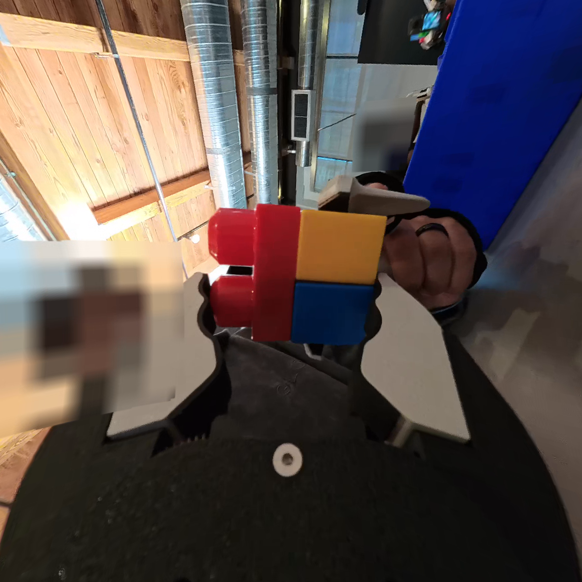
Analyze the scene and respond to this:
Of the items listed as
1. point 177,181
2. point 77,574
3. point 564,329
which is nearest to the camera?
point 77,574

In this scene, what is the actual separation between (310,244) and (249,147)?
4.453 meters

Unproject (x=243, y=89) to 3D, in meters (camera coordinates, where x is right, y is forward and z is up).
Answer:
(-0.662, 3.409, 2.816)

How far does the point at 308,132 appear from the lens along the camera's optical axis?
411.4 cm

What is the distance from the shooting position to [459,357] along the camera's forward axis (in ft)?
0.253

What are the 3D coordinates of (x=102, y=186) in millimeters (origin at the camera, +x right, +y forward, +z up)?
(-1810, 2346, 1003)

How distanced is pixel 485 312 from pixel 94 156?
120.40 inches

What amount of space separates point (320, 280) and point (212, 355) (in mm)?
56

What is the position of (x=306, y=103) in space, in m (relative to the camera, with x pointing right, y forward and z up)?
(0.238, 3.879, 2.983)

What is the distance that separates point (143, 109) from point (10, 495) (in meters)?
3.864

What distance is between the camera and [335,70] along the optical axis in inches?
163.82

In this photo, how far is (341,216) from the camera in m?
0.102

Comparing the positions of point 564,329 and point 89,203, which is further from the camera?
point 89,203

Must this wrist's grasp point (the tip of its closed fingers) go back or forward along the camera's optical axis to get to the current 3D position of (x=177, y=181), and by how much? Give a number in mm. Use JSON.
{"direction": "forward", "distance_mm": 2932}

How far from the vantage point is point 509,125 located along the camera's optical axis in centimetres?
20.2

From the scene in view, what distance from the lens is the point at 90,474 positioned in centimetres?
5.0

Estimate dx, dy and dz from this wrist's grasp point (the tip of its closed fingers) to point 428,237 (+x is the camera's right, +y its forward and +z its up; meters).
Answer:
(0.099, 0.032, 0.029)

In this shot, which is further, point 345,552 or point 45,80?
point 45,80

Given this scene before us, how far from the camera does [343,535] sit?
0.040 m

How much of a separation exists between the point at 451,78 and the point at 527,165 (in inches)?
3.89

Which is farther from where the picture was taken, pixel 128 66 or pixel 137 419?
pixel 128 66

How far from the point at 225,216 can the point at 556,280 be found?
18.5 cm

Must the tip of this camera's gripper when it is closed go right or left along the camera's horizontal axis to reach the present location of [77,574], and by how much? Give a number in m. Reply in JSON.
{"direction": "left", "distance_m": 0.031}

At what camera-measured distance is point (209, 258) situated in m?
3.953

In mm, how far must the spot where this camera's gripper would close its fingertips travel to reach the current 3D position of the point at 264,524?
113

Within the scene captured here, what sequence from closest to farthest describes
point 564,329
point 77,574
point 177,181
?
point 77,574 → point 564,329 → point 177,181

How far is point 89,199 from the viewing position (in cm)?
227.3
